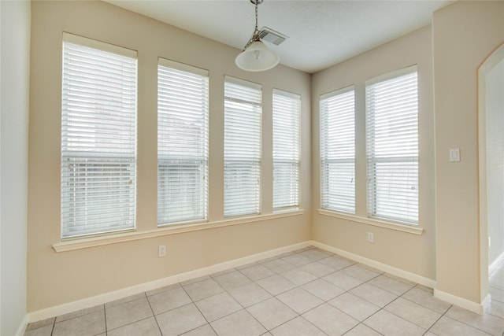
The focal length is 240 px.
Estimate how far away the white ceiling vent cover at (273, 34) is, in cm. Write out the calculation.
Edge pixels: (259, 30), (284, 41)
Real size: about 32.9 cm
Apparent size = sqrt((284 - 259)^2 + (41 - 30)^2) = 27 px
Depth = focal length * real size / apparent size = 240 * 32.9 / 27 = 292.4 cm
